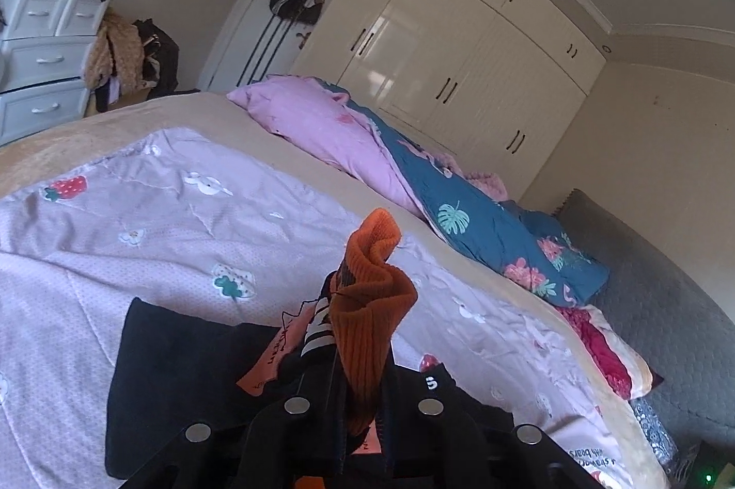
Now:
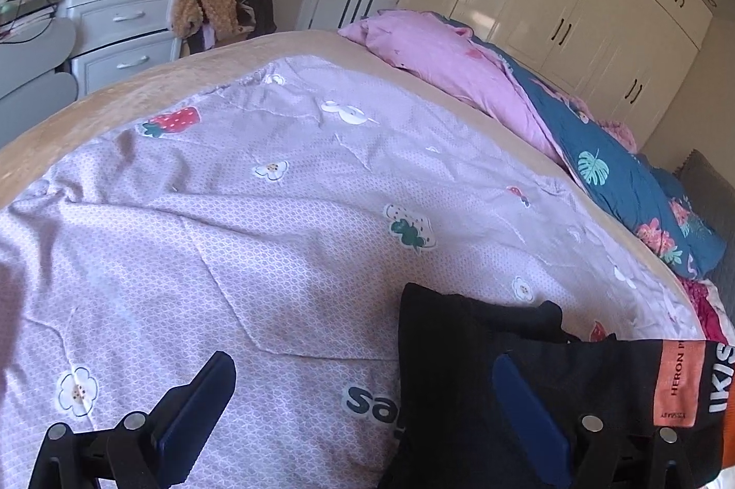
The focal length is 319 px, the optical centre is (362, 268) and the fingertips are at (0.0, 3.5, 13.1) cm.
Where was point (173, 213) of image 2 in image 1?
[61, 266]
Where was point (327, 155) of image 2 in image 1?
[178, 223]
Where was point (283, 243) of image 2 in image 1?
[133, 293]
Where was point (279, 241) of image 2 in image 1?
[130, 291]
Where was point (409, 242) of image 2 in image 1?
[228, 294]
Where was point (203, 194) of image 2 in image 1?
[82, 253]
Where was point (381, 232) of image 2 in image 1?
[207, 286]
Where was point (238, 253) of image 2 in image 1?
[102, 298]
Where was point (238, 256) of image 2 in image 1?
[102, 301]
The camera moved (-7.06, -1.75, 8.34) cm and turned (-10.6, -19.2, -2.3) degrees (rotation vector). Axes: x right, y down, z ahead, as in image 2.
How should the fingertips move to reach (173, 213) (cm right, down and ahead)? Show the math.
Match in image 1: (61, 266)
Lens distortion: too large to triangulate
Depth by eye: about 21.1 cm
Right of the camera: about -14.5 cm
Down from the camera: about -4.3 cm
Offset = (right, down, depth) - fingertips = (-14.5, -4.3, 21.1) - (0.0, 3.5, 13.1) = (-14.5, -7.8, 8.0) cm
Between the fingers? no
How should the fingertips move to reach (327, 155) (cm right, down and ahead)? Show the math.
Match in image 1: (178, 223)
Lens distortion: too large to triangulate
Depth by eye: about 34.0 cm
Right of the camera: about -3.9 cm
Down from the camera: about -12.8 cm
Offset = (right, down, depth) - fingertips = (-3.9, -12.8, 34.0) - (0.0, 3.5, 13.1) = (-3.9, -16.3, 20.9) cm
Between the fingers? no
